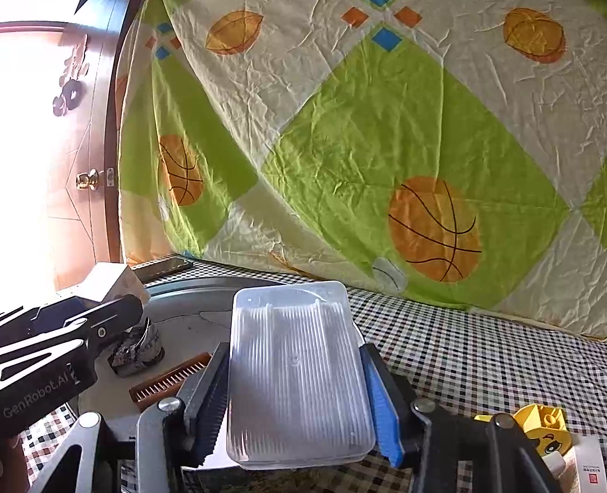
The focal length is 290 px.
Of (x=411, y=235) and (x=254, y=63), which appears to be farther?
(x=254, y=63)

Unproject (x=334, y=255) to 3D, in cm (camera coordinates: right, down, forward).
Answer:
(5.4, 1.6, 49.8)

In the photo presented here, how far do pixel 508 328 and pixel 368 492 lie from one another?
370 millimetres

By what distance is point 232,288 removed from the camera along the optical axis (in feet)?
1.142

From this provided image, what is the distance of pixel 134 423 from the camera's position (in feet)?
0.197

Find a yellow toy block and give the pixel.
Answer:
(545, 425)

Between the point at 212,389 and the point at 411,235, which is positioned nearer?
the point at 212,389

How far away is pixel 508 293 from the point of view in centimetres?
36.6

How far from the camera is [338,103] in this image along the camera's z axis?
409 millimetres

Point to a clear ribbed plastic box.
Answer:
(297, 369)

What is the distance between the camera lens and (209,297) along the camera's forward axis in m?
0.345

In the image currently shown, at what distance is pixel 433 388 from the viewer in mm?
244

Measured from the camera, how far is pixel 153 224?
2.170 ft

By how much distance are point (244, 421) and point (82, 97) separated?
3.572 ft

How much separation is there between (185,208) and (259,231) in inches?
7.08

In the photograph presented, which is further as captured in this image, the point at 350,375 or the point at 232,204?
the point at 232,204

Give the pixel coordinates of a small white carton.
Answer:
(589, 476)

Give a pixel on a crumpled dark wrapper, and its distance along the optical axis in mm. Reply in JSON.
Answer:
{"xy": [137, 350], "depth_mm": 226}

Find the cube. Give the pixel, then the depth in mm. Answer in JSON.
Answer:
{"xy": [114, 283], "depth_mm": 141}

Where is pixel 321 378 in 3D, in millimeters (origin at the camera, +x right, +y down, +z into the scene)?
(7, 48, 96)

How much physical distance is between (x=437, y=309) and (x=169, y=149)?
62.1cm

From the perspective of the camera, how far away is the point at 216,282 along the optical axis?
13.58 inches
